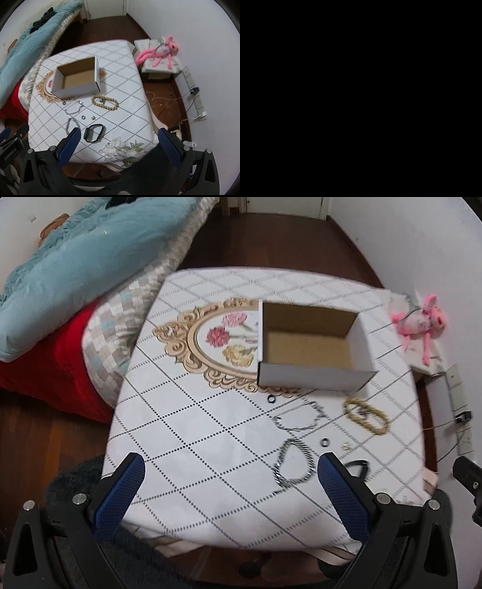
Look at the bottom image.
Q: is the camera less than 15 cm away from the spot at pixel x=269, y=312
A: no
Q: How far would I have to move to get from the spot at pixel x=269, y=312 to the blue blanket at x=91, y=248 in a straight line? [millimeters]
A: 443
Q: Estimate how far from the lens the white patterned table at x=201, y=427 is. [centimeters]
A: 30.8
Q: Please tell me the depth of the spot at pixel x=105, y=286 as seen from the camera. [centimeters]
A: 37.0
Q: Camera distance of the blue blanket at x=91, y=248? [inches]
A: 12.2
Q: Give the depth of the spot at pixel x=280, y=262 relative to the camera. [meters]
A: 1.169
